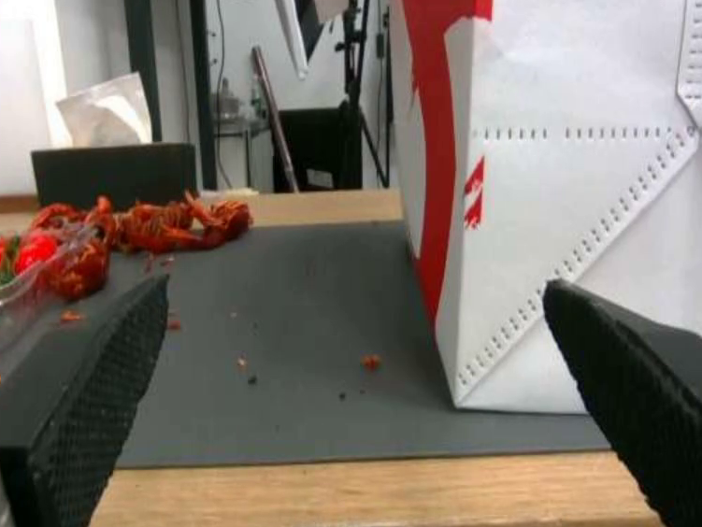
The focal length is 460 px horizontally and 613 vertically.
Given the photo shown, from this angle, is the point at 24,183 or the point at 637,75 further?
the point at 24,183

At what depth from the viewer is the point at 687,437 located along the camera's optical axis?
82 mm

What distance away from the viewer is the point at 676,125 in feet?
0.67

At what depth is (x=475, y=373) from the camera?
0.752ft

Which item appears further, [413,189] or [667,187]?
[413,189]

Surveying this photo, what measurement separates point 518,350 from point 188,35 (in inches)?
46.21

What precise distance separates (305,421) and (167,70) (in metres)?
0.97

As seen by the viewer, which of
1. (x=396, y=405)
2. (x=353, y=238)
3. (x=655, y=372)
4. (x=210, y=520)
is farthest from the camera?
(x=353, y=238)

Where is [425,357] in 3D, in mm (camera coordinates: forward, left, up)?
(291, -47, -45)

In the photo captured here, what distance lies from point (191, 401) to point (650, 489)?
21.8 cm

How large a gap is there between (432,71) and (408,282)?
0.18m

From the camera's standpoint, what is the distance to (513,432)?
22.6 cm

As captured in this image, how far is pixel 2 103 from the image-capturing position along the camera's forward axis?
2.353ft

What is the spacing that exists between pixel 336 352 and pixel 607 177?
16.9 centimetres

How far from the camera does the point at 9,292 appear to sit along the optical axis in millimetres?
288

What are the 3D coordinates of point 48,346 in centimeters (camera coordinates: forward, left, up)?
(8.4, 6.0, -1.2)

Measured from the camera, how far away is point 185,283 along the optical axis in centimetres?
41.4

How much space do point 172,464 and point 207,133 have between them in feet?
4.06

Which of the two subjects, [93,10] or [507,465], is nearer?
[507,465]

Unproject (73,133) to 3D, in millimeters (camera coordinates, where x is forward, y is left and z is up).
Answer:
(685, 442, 156)

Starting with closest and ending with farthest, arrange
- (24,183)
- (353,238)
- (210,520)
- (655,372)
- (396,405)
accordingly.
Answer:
1. (655,372)
2. (210,520)
3. (396,405)
4. (353,238)
5. (24,183)

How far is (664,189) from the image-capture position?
0.21 meters

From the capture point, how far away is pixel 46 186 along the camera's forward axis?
655mm
